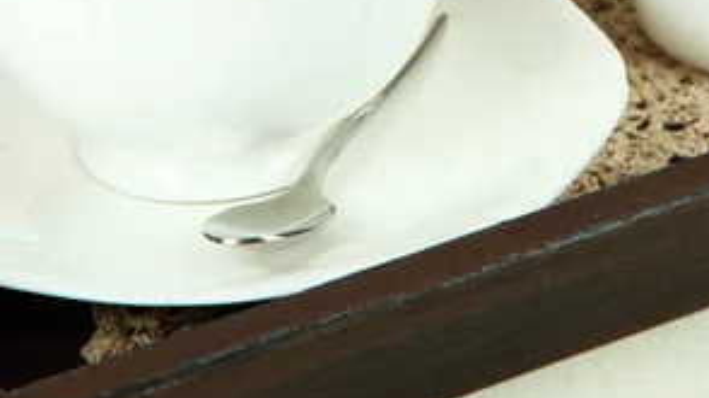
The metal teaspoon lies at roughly 62 cm from the camera.
